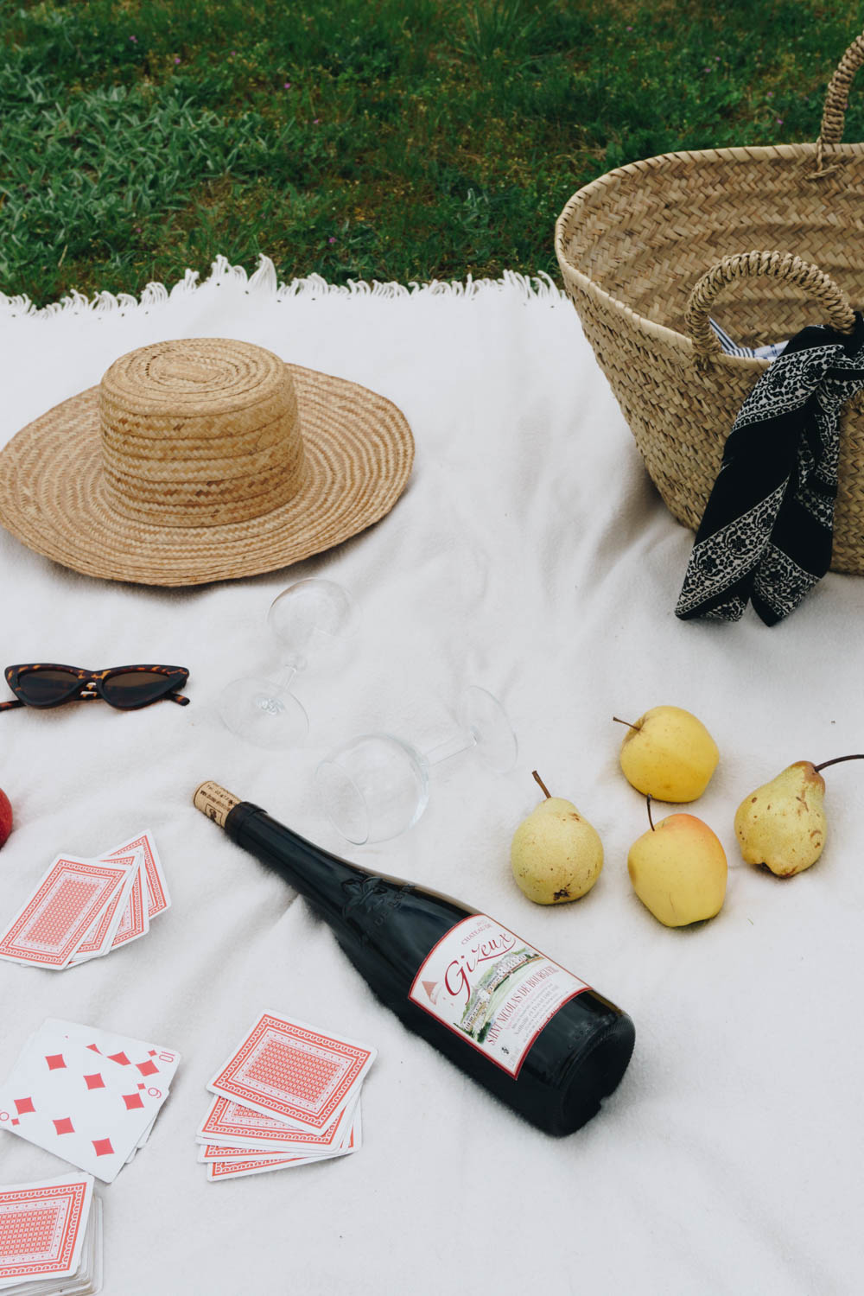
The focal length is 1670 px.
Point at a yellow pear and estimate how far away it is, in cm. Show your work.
Location: (555, 852)
Edge pixels: (535, 770), (558, 904)
Apparent size = sqrt((558 - 535)**2 + (904 - 770)**2) = 136 px
Actual size ~ 8.1 cm
Depth = focal length * actual size / apparent size = 1670 * 8.1 / 136 = 99.5 cm
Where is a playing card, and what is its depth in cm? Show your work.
Location: (293, 1072)
Edge pixels: (219, 1070), (365, 1075)
Apparent size = sqrt((365 - 219)**2 + (1075 - 1070)**2) = 146 px
Actual size ~ 7.9 cm
Depth = focal length * actual size / apparent size = 1670 * 7.9 / 146 = 90.4 cm
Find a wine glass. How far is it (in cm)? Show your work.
Location: (403, 772)
Edge pixels: (326, 811), (506, 718)
Apparent size = sqrt((506 - 326)**2 + (811 - 718)**2) = 203 px
Actual size ~ 12.1 cm
Depth = focal length * actual size / apparent size = 1670 * 12.1 / 203 = 99.5 cm
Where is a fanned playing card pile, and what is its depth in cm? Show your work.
Location: (284, 1101)
Edge pixels: (204, 1161), (358, 1044)
Apparent size = sqrt((358 - 204)**2 + (1161 - 1044)**2) = 193 px
Actual size ~ 10.4 cm
Depth = focal length * actual size / apparent size = 1670 * 10.4 / 193 = 90.0 cm
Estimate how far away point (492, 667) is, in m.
1.195
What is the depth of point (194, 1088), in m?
0.913
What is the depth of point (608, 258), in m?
1.336
